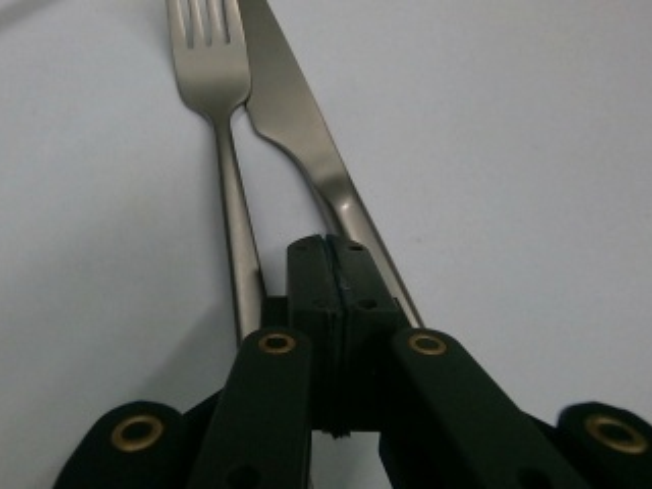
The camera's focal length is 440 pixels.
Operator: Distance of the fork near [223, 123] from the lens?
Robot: 12.7 centimetres
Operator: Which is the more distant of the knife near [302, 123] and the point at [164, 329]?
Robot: the knife near [302, 123]
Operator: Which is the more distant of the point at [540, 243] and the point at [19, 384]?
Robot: the point at [540, 243]
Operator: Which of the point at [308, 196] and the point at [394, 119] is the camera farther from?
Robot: the point at [394, 119]
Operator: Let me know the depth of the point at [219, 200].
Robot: 11.9 centimetres
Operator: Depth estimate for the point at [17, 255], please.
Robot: 10.1 centimetres
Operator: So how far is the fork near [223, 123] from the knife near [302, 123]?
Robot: 2.4 centimetres
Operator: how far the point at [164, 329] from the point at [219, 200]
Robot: 3.7 centimetres
